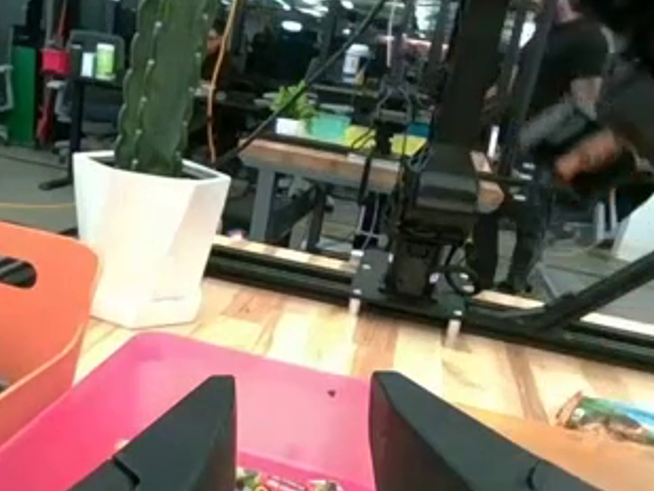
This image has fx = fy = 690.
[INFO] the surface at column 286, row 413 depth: 18 inches.
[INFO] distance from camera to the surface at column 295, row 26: 164 inches.
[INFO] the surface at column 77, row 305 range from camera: 17 inches.
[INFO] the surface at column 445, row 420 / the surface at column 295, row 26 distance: 169 inches.
